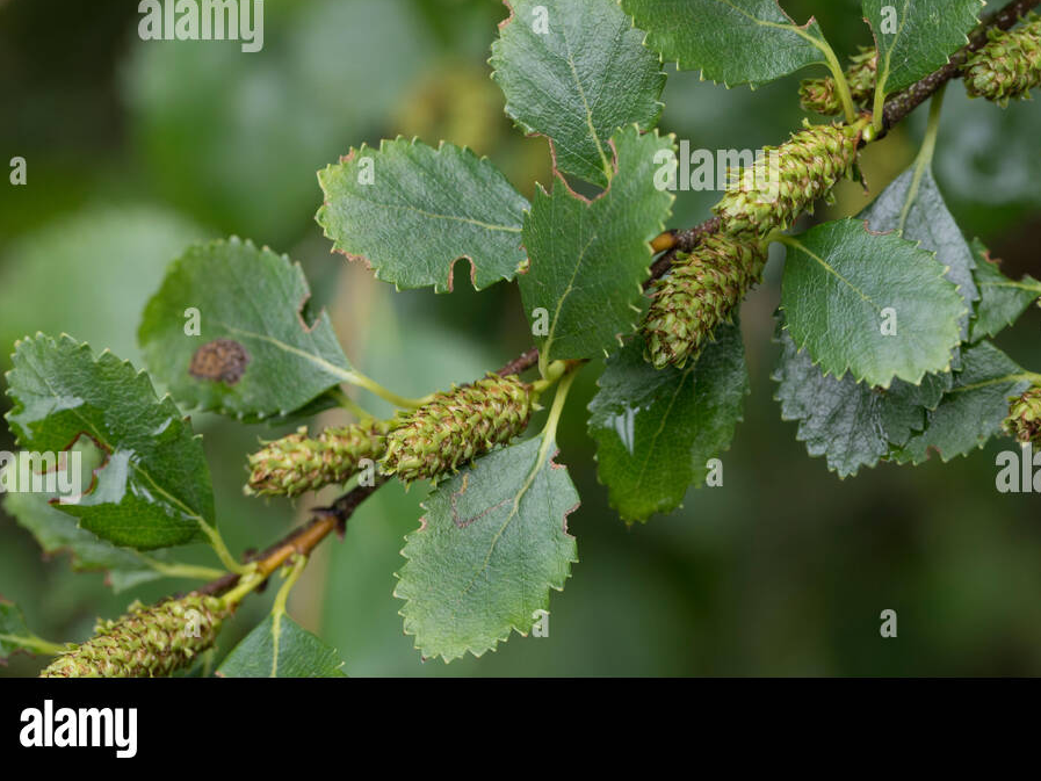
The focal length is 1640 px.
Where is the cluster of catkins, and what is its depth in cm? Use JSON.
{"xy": [397, 440], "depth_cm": 17.3}
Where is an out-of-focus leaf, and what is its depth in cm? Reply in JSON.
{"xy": [123, 438], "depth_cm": 19.3}
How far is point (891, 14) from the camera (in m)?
0.184
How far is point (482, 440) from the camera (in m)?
0.179
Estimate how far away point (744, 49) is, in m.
0.189
